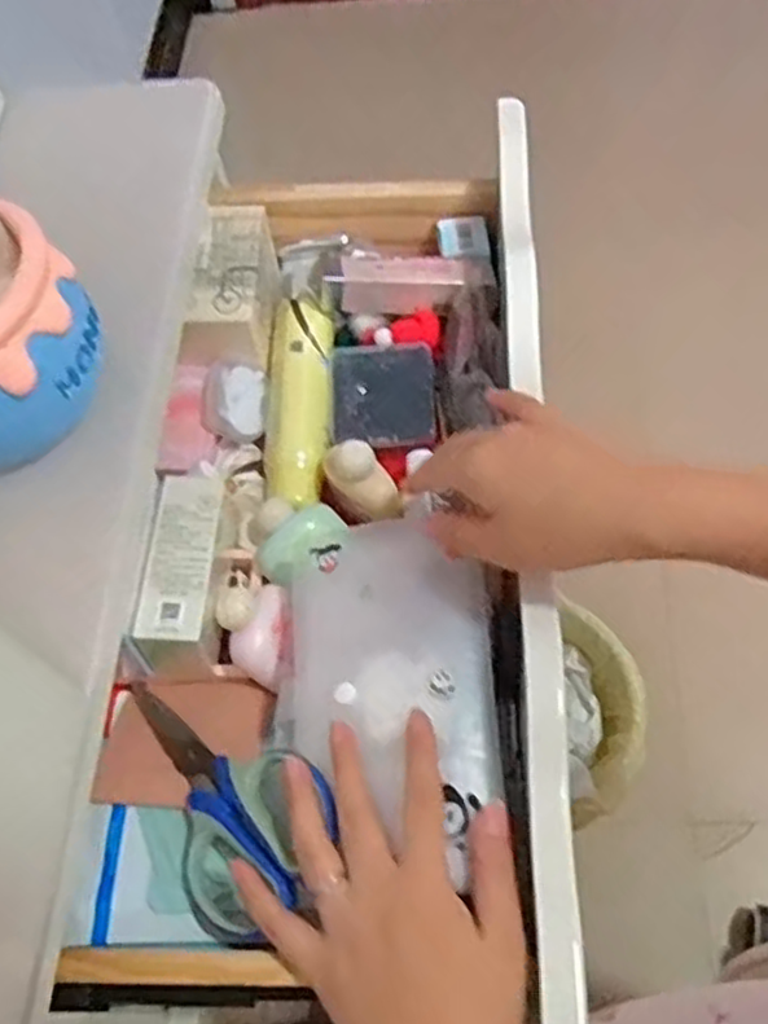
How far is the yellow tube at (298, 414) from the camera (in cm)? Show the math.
Edges: (304, 298), (294, 507)
Real size ≈ 14.5 cm
Size in pixels = √((304 - 294)² + (507 - 298)²) = 209 px
Focal length ≈ 840 px
Depth = focal length × real size / size in pixels = 840 × 14.5 / 209 = 58.3 cm
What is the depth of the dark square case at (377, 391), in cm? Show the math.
Edges: (332, 397), (436, 397)
Real size ≈ 7.4 cm
Size in pixels = 436 - 332 = 104 px
Depth = focal length × real size / size in pixels = 840 × 7.4 / 104 = 59.8 cm
